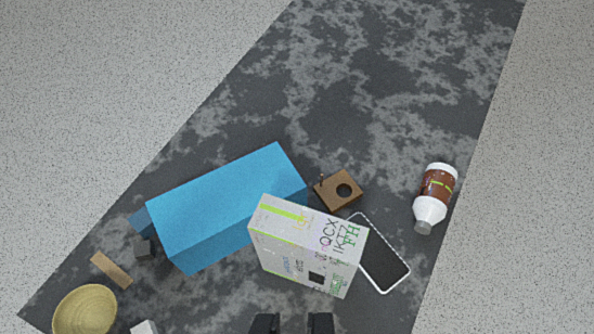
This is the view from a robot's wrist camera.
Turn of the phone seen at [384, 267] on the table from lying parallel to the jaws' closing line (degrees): 54
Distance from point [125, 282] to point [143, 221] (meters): 0.109
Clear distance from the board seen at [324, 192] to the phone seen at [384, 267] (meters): 0.024
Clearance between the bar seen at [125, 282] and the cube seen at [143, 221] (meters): 0.063
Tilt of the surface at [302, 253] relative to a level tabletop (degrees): 90
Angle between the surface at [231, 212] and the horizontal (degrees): 0
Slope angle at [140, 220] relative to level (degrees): 0
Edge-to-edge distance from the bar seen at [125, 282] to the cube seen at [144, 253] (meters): 0.029
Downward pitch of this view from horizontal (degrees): 59
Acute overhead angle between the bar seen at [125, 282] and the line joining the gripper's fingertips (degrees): 36
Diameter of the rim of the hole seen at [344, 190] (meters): 0.033
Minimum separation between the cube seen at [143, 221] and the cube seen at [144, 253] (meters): 0.012
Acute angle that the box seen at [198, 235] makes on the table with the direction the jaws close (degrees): 30
